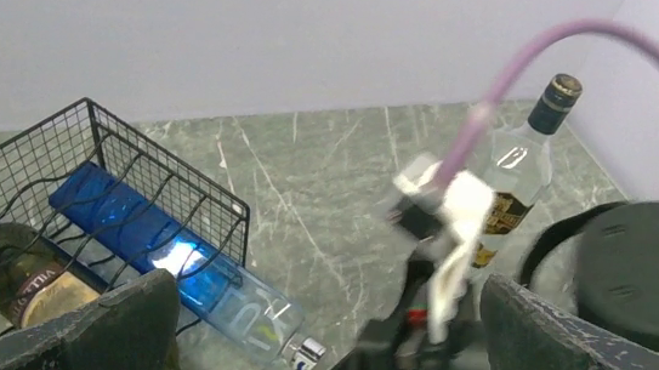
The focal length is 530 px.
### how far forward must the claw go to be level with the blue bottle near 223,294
About 16.6 cm.

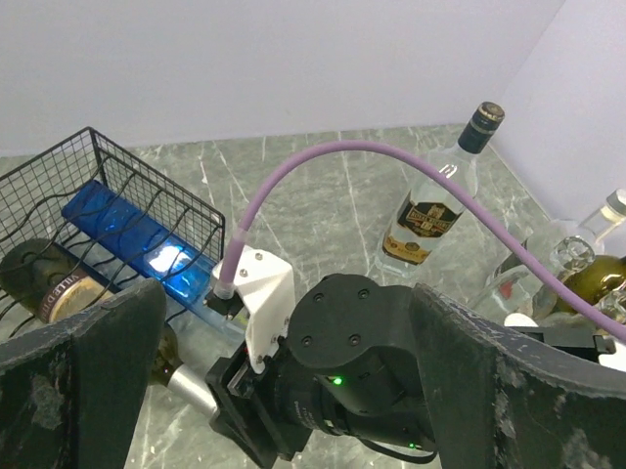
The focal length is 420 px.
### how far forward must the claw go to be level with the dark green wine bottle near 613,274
About 16.1 cm.

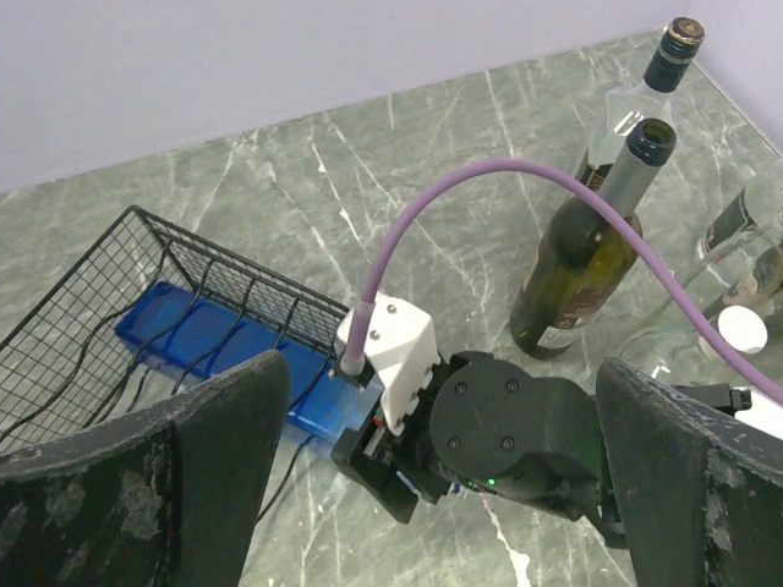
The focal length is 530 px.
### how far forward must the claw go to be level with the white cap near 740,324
About 11.8 cm.

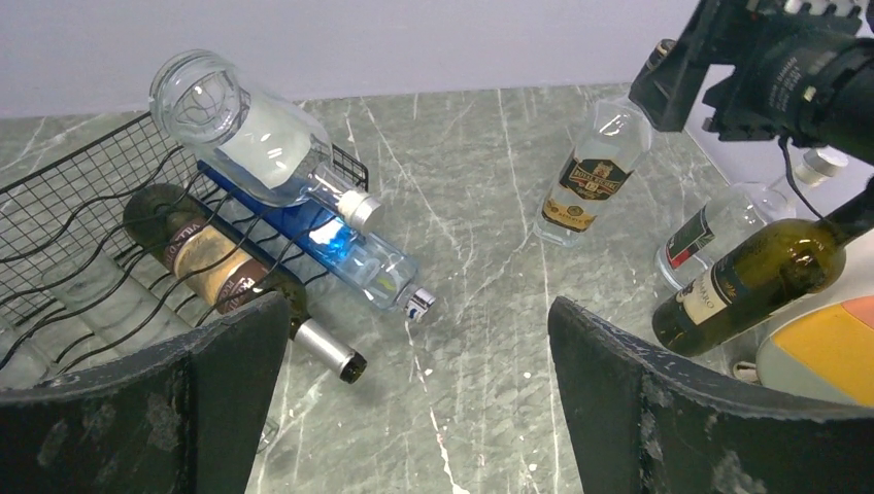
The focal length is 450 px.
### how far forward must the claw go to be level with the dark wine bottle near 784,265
About 16.5 cm.

